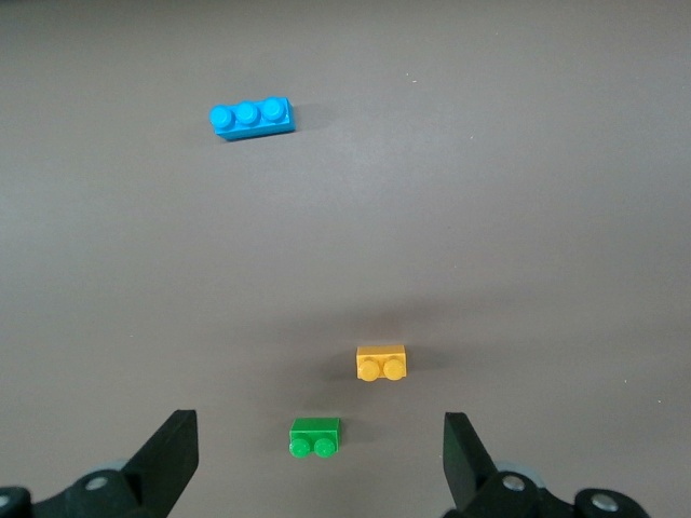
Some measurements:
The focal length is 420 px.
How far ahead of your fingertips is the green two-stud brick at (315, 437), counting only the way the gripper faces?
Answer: That'd be 35.8 centimetres.
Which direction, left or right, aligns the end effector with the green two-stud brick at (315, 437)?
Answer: Easy: left.
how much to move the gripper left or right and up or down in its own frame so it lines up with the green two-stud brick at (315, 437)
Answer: Shift 3.3 centimetres left and 19.5 centimetres down.
